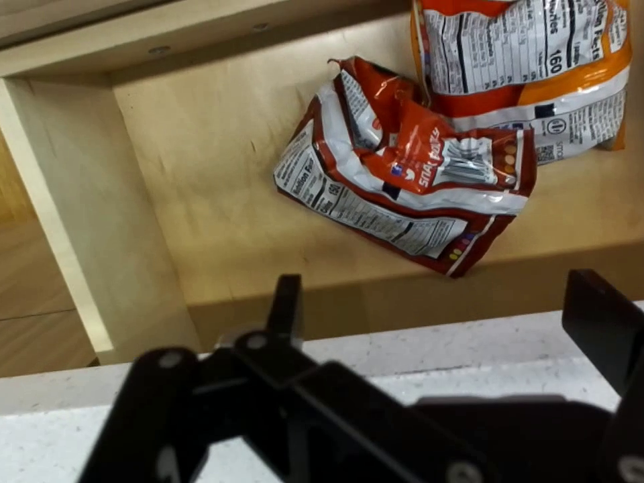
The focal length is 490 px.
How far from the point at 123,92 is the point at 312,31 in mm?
136

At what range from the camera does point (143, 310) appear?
1.079 ft

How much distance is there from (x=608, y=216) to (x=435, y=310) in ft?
0.422

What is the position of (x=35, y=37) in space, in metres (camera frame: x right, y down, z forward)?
(-0.138, -0.098, 0.242)

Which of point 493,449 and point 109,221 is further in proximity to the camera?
point 109,221

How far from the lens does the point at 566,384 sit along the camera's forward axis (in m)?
0.184

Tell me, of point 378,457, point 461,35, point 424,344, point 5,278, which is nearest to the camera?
point 378,457

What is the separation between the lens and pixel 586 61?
239 mm

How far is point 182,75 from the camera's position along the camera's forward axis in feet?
1.079

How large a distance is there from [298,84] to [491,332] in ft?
0.654

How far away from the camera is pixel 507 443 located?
0.086 meters

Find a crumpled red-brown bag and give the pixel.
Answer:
(378,195)

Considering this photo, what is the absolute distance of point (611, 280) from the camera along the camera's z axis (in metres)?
0.323

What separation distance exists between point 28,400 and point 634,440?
26.6cm

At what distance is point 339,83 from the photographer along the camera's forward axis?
0.968 feet

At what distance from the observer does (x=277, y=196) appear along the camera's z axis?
346 millimetres

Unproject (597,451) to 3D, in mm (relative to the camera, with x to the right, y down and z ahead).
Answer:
(42, 32, 74)

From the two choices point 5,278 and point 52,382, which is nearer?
point 52,382
